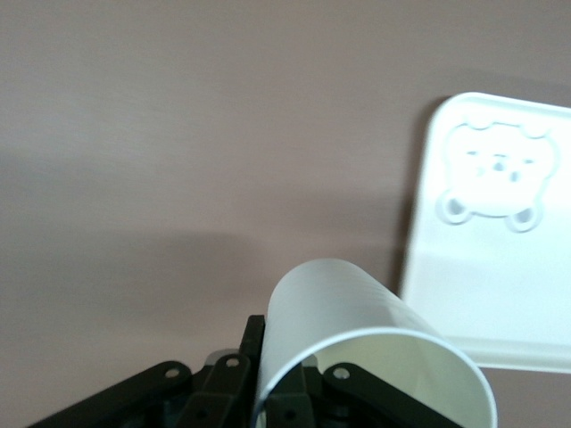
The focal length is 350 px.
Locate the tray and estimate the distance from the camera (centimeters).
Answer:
(500,304), 29.8 centimeters

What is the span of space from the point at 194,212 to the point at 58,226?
0.333ft

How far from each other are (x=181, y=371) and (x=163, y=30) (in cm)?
23.6

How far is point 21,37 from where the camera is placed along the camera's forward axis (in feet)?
0.786

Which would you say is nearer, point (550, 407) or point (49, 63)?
point (49, 63)

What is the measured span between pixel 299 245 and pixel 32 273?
0.204m

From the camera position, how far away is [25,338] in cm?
26.4

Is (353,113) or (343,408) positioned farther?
(353,113)

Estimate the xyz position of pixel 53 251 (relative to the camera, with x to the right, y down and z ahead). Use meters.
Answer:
(-0.177, 0.025, 0.258)

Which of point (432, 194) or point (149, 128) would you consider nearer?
point (149, 128)

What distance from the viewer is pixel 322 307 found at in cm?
12.7

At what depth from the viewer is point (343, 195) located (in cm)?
27.6

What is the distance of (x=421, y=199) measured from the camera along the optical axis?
27.8 cm

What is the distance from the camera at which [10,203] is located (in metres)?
0.252

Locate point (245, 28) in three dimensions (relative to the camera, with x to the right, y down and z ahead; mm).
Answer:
(-31, -140, 253)

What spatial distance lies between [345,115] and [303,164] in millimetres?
50

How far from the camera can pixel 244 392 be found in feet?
0.351

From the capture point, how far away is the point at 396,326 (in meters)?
0.106
